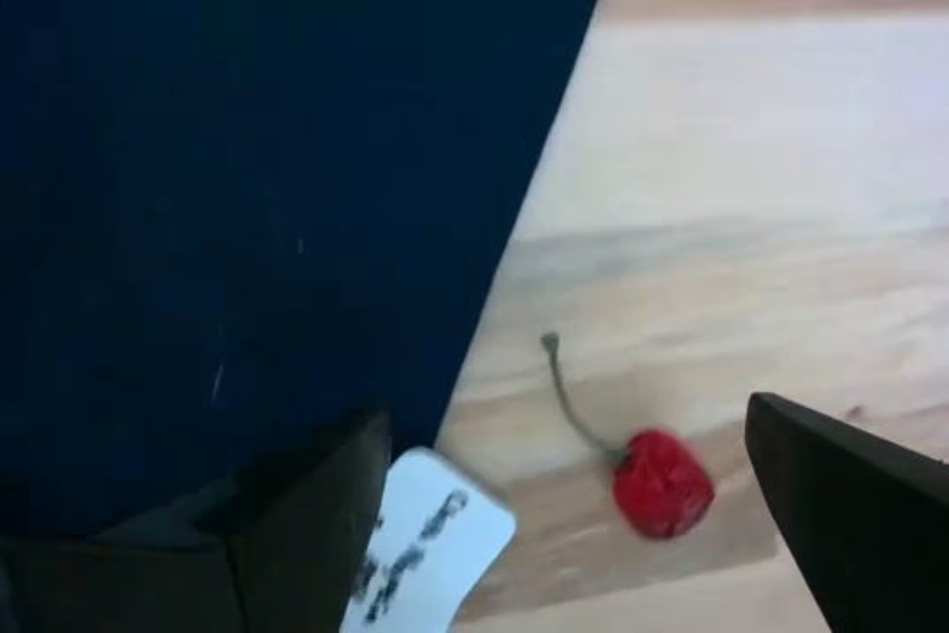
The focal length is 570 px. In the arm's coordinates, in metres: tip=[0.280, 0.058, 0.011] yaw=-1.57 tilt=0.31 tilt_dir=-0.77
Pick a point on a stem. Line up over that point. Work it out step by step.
Stem: at (566, 407)
Spot straight below the gripper: (537, 394)
Gap right in the picture ≈ 0.007 m
Gap up in the picture ≈ -0.003 m
Picture right, in the arm's axes = (cos(yaw), sin(yaw)) = (cos(-1.57), sin(-1.57)) = (0.001, -1.000)
Picture up, in the arm's axes = (-sin(yaw), cos(yaw)) = (1.000, 0.001)
Move = gap right × picture right + gap up × picture up = 0.007 × (0.001, -1.000) + (-0.003) × (1.000, 0.001) = (-0.003, -0.007) m
Target = tip + move = (0.280, 0.058) + (-0.003, -0.007) = (0.277, 0.051) m
Distance to move = √((-0.003)² + (-0.007)²) = 0.008 m
Lined up before moving (within 0.02 m)? 0.008 < 0.02, so yes
